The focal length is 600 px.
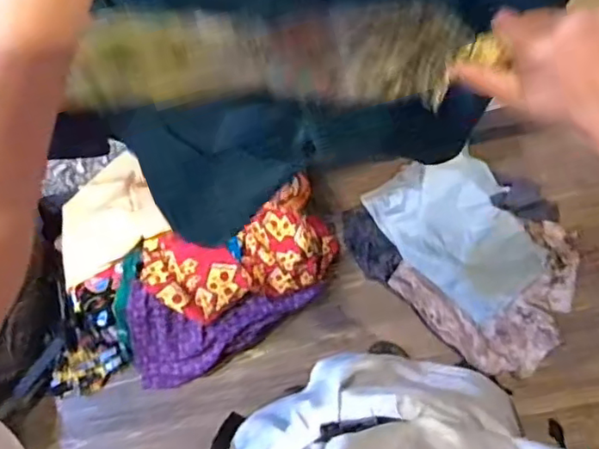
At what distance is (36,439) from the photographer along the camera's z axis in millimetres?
1392

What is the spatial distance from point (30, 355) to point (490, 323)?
43.50 inches

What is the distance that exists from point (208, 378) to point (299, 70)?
47.13 inches

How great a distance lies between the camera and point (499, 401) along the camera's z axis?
0.644 metres

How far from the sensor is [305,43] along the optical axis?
15.40 inches

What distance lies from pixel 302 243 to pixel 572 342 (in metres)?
0.694

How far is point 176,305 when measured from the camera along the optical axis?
4.283 feet

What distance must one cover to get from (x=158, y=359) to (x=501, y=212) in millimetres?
902

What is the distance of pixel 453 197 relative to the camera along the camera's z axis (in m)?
1.499

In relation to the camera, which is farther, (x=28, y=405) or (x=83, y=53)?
(x=28, y=405)

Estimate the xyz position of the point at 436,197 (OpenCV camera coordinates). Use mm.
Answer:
(347, -69, 1505)

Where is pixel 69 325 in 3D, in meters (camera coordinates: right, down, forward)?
(-0.560, 0.246, 1.447)

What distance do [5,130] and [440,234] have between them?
1.348m

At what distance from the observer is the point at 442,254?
1.501m

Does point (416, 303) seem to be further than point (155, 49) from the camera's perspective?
Yes

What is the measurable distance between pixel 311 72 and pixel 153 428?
4.139ft

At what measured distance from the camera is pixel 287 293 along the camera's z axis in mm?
1412

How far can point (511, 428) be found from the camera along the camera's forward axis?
0.606m

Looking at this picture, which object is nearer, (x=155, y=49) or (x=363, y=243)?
(x=155, y=49)

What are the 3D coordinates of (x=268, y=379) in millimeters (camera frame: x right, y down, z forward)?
(-77, 390, 1494)

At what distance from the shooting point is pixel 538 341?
145.1 centimetres
